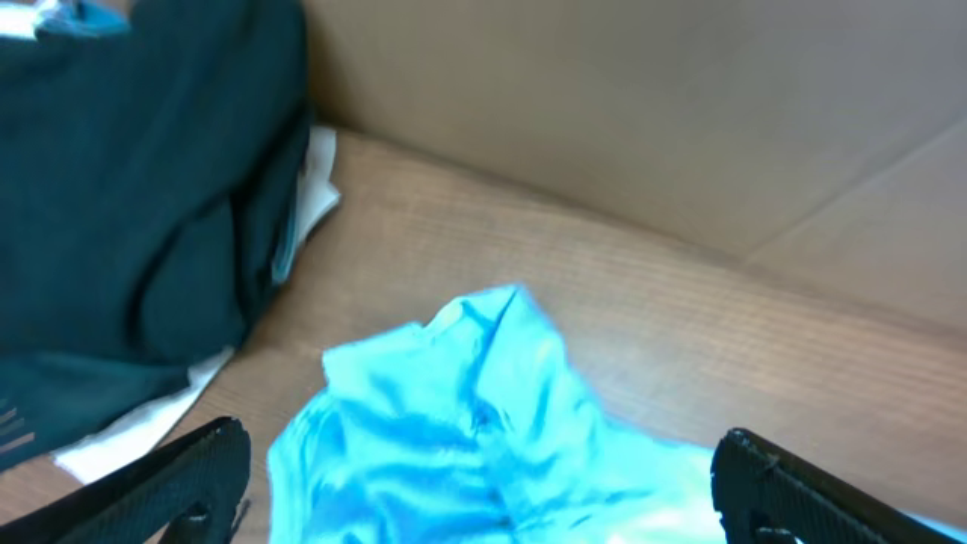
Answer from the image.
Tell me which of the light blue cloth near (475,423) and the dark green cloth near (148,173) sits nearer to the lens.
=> The dark green cloth is closest.
